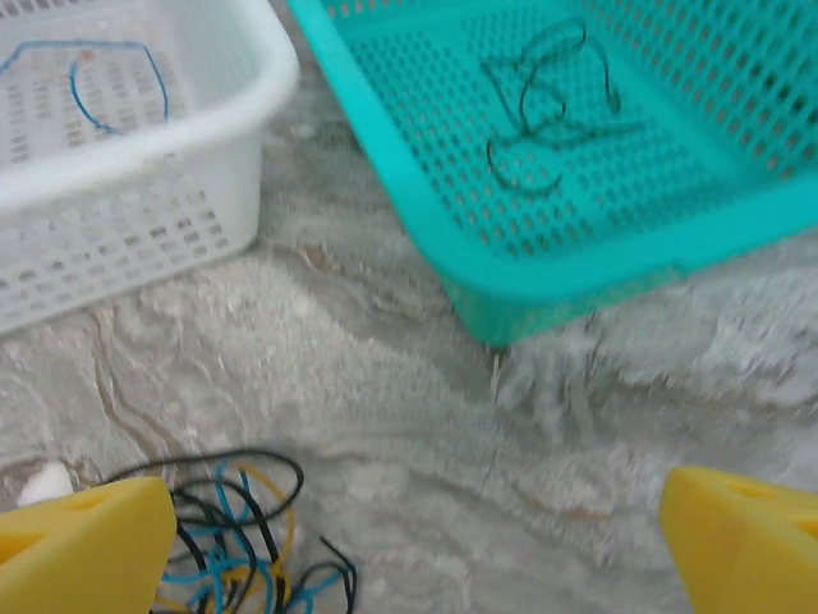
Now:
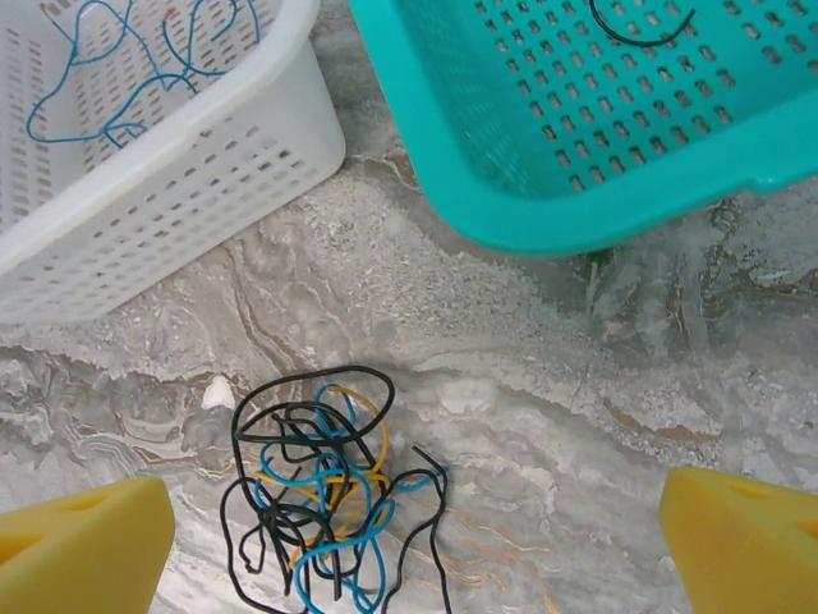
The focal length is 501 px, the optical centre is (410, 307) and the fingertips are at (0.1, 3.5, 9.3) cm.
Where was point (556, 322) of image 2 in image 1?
[464, 409]
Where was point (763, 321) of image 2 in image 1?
[632, 413]
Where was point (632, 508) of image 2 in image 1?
[545, 595]
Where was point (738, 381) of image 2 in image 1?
[620, 464]
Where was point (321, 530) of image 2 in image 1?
out of view
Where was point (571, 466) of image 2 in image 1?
[486, 553]
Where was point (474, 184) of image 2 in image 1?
[451, 226]
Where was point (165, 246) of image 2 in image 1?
[22, 292]
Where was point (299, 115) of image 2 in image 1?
[237, 176]
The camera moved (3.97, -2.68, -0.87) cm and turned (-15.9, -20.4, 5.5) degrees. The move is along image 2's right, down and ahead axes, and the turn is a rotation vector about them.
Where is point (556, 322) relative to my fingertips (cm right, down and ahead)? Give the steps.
Match in image 1: (464, 409)
Lens distortion: small
With the camera's turn undone = (464, 409) rotated by (15.9, 20.4, -5.5) degrees = (662, 255)
Disparity in x = 662 - 556 = 106 px
Pixels from centre = 662 - 410 = 252 px
Depth = (focal length × move right - pixels from centre × move ahead) / disparity = (501 × 3.97 - 252 × (-0.87)) / 106 = (1988.97 - (-219.24)) / 106 = 2208.21 / 106 = 20.8 cm
Right of the camera = (x - centre x) × depth / focal length = (556 - 410) × 20.8 / 501 = 6.1 cm
Down from the camera = (y - centre y) × depth / focal length = (322 - 307) × 20.8 / 501 = 0.6 cm
From the fingertips = (right, down, depth) - fingertips = (6.1, 0.6, 20.8) - (0.1, 3.5, 9.3) = (6.0, -2.9, 11.5) cm
Would the fingertips close on that exact spot? no
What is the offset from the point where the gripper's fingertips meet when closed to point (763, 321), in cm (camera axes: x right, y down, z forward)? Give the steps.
Match in image 1: (632, 413)
Lens distortion: small
With the camera's turn undone = (632, 413) rotated by (15.9, 20.4, -5.5) degrees = (898, 243)
Disparity in x = 898 - 763 = 135 px
Pixels from centre = 898 - 410 = 488 px
Depth = (focal length × move right - pixels from centre × move ahead) / disparity = (501 × 3.97 - 488 × (-0.87)) / 135 = (1988.97 - (-424.56)) / 135 = 2413.53 / 135 = 17.9 cm
Right of the camera ≈ 12.8 cm
Down from the camera ≈ 0.5 cm
From the fingertips = (right, down, depth) - fingertips = (12.8, 0.5, 17.9) - (0.1, 3.5, 9.3) = (12.7, -3.0, 8.6) cm
Would the fingertips close on that exact spot? no
